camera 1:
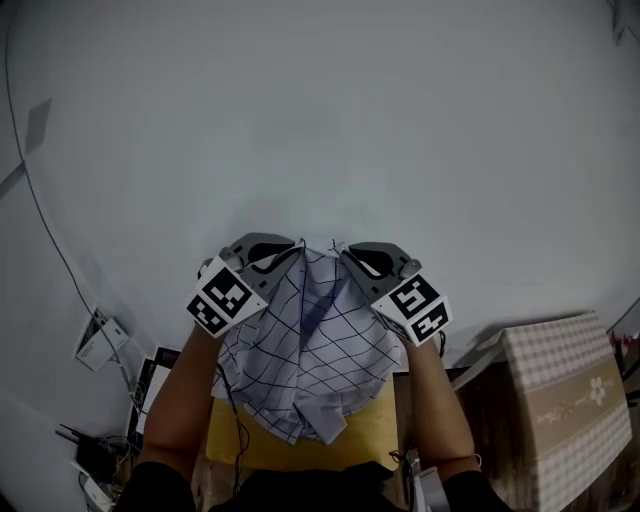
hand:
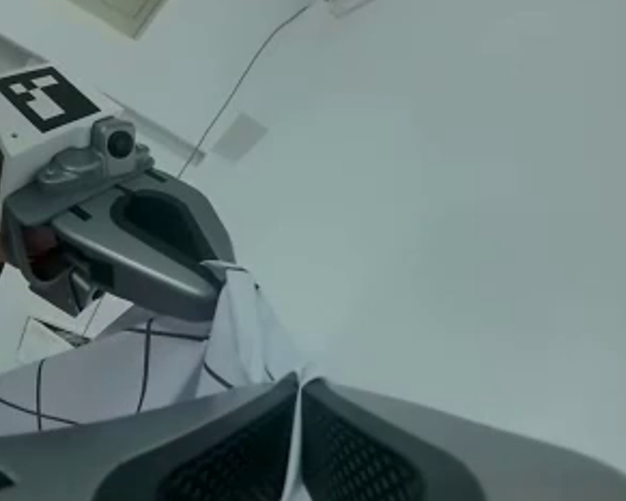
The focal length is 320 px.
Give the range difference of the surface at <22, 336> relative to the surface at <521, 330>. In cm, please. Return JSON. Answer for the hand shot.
{"result_cm": 64.7}
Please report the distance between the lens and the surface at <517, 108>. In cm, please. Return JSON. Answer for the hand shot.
{"result_cm": 33.6}
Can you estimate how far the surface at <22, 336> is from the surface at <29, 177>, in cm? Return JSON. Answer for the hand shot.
{"result_cm": 119.5}
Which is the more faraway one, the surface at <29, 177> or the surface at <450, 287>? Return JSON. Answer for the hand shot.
{"result": "surface at <450, 287>"}
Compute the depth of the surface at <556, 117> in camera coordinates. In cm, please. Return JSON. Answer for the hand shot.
{"result_cm": 29.4}
